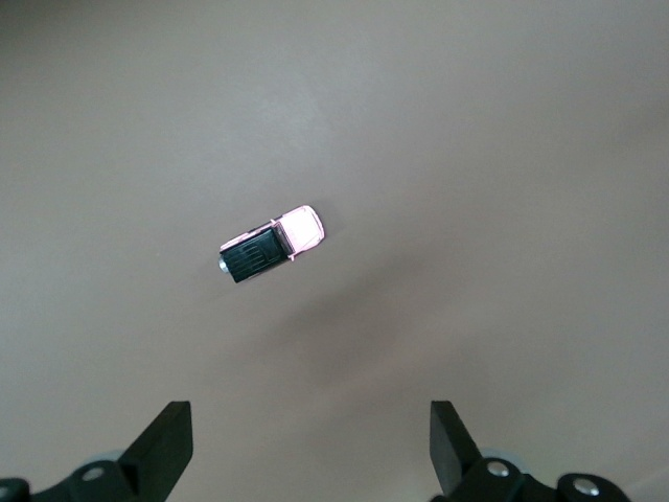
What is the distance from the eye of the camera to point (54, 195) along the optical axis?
0.493m

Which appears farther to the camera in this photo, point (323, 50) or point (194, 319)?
point (194, 319)

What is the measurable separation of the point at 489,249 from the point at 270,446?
40.9 centimetres

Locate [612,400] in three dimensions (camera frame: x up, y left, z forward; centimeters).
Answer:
(-21.1, -40.2, 58.8)

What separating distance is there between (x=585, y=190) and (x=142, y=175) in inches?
22.26

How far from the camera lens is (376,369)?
1.835ft

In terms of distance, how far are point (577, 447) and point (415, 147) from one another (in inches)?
19.86

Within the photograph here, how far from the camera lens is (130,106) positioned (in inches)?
18.85

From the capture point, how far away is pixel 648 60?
1.637ft

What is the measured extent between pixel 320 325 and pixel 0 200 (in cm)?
42.5

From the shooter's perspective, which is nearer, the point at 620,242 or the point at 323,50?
the point at 323,50

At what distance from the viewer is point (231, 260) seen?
0.479 metres

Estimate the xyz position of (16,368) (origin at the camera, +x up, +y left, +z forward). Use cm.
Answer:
(-15.0, 42.6, 53.3)

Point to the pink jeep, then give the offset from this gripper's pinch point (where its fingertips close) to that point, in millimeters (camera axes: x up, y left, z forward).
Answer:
[271,246], offset (73, 69, 318)

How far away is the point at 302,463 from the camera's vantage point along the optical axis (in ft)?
1.906

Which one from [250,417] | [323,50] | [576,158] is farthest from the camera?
[250,417]

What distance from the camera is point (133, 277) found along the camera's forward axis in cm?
51.8

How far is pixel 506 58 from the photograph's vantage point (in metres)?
0.490
